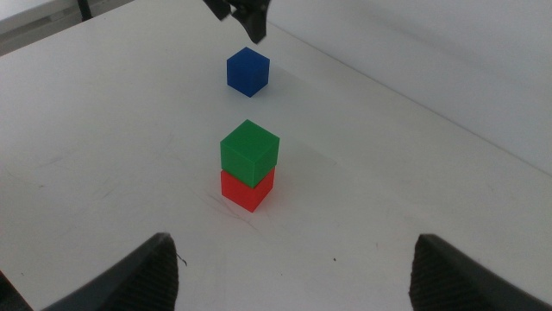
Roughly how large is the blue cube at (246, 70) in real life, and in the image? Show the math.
Actual span ≈ 7.8 cm
Edges: (228, 60), (267, 82)
Span in pixels = √((267 - 228)² + (82 - 60)²) = 45 px
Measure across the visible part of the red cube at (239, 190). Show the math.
Actual span ≈ 6.7 cm
Edges: (221, 192), (271, 189)
Span in pixels = √((271 - 221)² + (192 - 189)²) = 50 px
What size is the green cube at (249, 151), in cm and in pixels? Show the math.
Actual span ≈ 6.9 cm
Edges: (233, 176), (264, 130)
Span in pixels = √((264 - 233)² + (176 - 130)²) = 55 px
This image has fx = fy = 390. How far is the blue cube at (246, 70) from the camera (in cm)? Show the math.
Depth = focal length · actual span / span in pixels = 390 · 7.8 / 45 = 67.6 cm
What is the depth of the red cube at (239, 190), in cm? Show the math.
Depth = focal length · actual span / span in pixels = 390 · 6.7 / 50 = 52.3 cm
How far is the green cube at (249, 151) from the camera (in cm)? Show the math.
Depth = focal length · actual span / span in pixels = 390 · 6.9 / 55 = 48.9 cm
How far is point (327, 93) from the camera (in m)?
0.693
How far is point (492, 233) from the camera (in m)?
0.541
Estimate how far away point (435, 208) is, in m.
0.559
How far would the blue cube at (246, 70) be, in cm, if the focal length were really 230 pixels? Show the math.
Depth = focal length · actual span / span in pixels = 230 · 7.8 / 45 = 39.9 cm
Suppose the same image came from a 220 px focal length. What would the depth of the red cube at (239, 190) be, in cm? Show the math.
Depth = focal length · actual span / span in pixels = 220 · 6.7 / 50 = 29.5 cm
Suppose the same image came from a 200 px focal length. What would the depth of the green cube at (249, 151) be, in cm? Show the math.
Depth = focal length · actual span / span in pixels = 200 · 6.9 / 55 = 25.1 cm
